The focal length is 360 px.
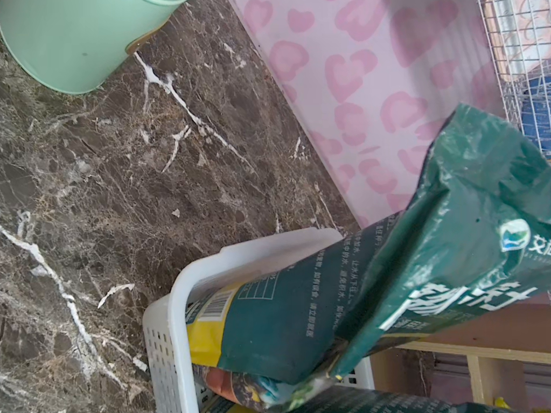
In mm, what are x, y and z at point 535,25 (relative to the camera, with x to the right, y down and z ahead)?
(205, -137, 372)

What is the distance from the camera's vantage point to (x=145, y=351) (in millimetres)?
323

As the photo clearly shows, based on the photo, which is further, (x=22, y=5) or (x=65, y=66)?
(x=65, y=66)

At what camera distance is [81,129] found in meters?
0.31

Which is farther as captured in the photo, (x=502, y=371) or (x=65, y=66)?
(x=502, y=371)

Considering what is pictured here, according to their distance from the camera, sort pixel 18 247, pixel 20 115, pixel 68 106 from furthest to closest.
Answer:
pixel 68 106 > pixel 20 115 > pixel 18 247

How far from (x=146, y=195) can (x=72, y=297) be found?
122mm

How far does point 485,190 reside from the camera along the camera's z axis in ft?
0.61

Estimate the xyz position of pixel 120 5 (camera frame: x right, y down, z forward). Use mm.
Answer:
(-101, -121, 226)

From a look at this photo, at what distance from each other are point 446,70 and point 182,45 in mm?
343

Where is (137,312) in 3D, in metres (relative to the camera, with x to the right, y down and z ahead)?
(-0.134, 0.096, 0.324)

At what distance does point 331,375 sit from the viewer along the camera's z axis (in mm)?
210

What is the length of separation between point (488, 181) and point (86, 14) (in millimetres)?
248

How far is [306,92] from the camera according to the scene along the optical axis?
0.61 meters

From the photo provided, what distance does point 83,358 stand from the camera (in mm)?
274

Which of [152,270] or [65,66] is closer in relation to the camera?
[65,66]

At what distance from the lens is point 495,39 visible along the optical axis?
1.217 feet

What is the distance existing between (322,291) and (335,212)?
0.45m

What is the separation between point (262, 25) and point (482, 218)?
46.3cm

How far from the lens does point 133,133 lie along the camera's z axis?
0.36 m

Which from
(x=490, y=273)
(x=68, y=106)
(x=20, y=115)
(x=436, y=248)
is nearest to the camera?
(x=436, y=248)

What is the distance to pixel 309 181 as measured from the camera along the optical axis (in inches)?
24.13

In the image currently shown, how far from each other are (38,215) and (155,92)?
0.616 feet
